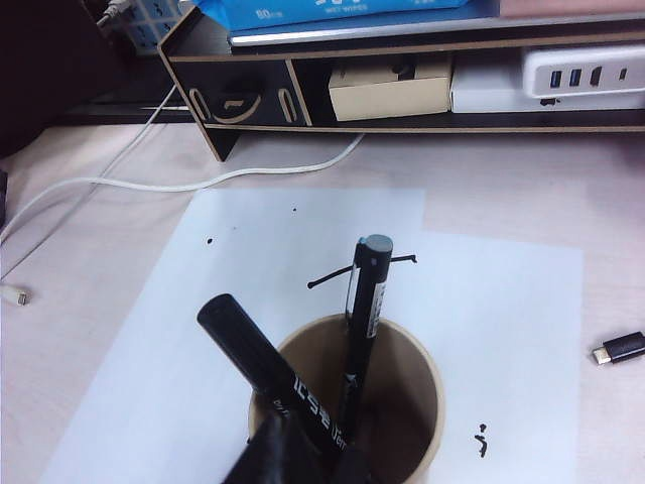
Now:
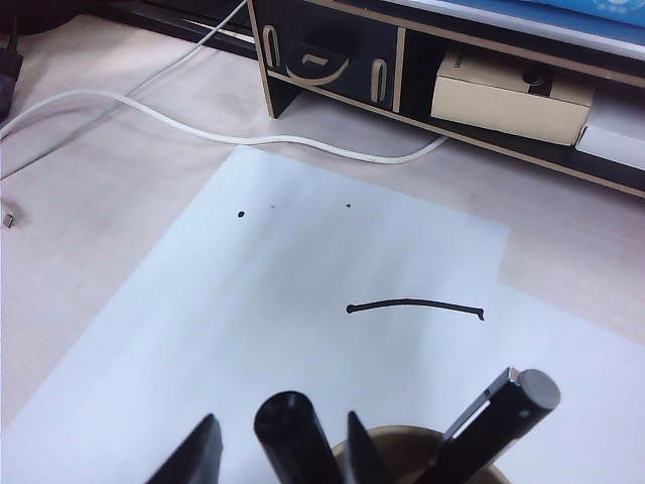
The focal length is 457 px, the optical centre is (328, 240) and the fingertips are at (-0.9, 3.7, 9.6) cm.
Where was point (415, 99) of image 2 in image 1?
[325, 112]
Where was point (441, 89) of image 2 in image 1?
[336, 97]
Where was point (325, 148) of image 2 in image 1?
[267, 171]
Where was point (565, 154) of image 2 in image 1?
[448, 119]
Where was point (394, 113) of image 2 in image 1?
[308, 127]
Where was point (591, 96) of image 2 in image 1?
[448, 68]
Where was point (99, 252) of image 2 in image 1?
[101, 302]
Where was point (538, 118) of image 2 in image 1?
[415, 97]
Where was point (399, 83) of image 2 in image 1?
[303, 102]
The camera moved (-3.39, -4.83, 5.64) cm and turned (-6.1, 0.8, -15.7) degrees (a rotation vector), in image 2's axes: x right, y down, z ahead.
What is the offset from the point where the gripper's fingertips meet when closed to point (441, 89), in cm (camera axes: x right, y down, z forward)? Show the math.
Same point in image 1: (336, 97)
Lens distortion: small
Corrected for the turn = (336, 97) rotated by (6.1, -0.8, 15.7) degrees = (377, 49)
Disparity in x = 377 - 441 = -64 px
Pixels from centre = 377 - 328 = 49 px
Depth = (focal length · move right - pixels from centre · move ahead) / disparity = (457 · (-3.39) - 49 · 5.64) / (-64) = (-1549.23 - 276.36) / (-64) = -1825.59 / (-64) = 28.5 cm
Right of the camera = (x - centre x) · depth / focal length = (441 - 328) · 28.5 / 457 = 7.0 cm
Down from the camera = (y - centre y) · depth / focal length = (89 - 240) · 28.5 / 457 = -9.4 cm
From the fingertips = (right, down, depth) - fingertips = (7.0, -9.4, 28.5) - (-0.9, 3.7, 9.6) = (7.9, -13.1, 18.9) cm
Between the fingers? no
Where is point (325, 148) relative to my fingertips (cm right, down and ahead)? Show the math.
Same point in image 1: (267, 171)
Lens distortion: small
Corrected for the turn = (267, 171) rotated by (6.1, -0.8, 15.7) degrees = (287, 105)
Disparity in y = 105 - 148 = -43 px
Pixels from centre = 105 - 240 = -135 px
Depth = (focal length · move down - pixels from centre · move ahead) / disparity = (457 · (-4.83) - (-135) · 5.64) / (-43) = (-2207.31 - (-761.4)) / (-43) = -1445.91 / (-43) = 33.6 cm
Right of the camera = (x - centre x) · depth / focal length = (325 - 328) · 33.6 / 457 = -0.2 cm
Down from the camera = (y - centre y) · depth / focal length = (148 - 240) · 33.6 / 457 = -6.8 cm
From the fingertips = (right, down, depth) - fingertips = (-0.2, -6.8, 33.6) - (-0.9, 3.7, 9.6) = (0.7, -10.5, 24.0) cm
Between the fingers? no
